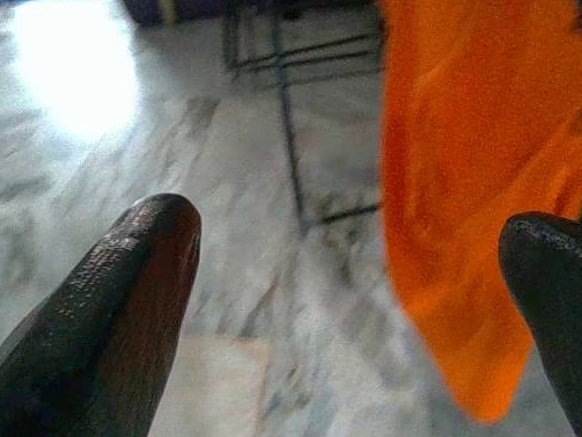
From the camera's viewpoint, the closer of the spot at (127, 303) and the spot at (250, 374) is the spot at (127, 303).
In this image, the depth of the spot at (267, 422) is roughly 812 millimeters.
Looking at the spot at (42, 177) and the spot at (393, 407), the one further back is the spot at (42, 177).
Measured point to point, the spot at (294, 351) and the spot at (127, 303) are 860 millimeters apart.
The depth of the spot at (400, 424) is 800 millimeters.
